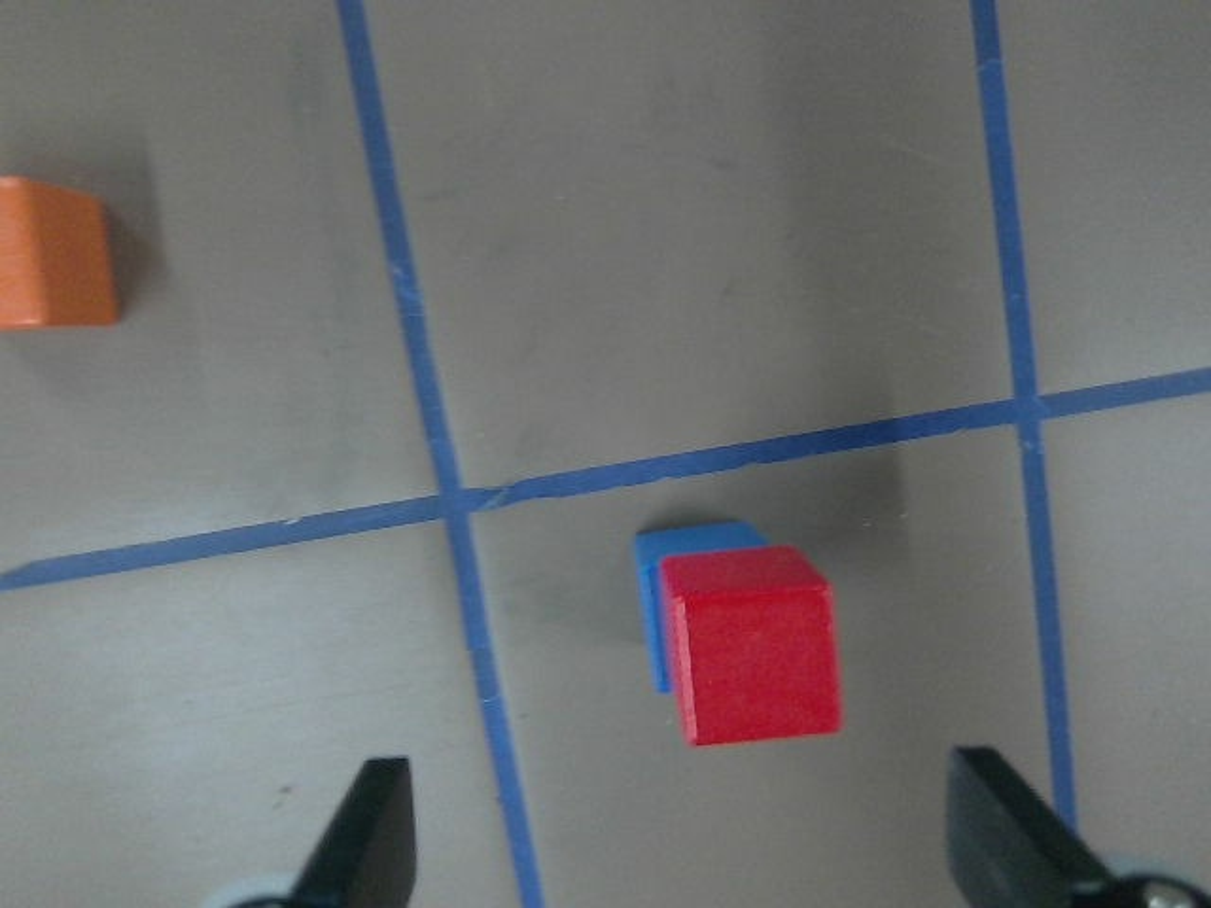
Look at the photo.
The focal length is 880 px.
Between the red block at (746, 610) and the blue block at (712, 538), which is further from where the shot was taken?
The blue block.

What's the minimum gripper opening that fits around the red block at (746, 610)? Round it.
I'd put it at 5 cm.

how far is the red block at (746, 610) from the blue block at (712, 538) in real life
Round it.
My estimate is 8 cm.

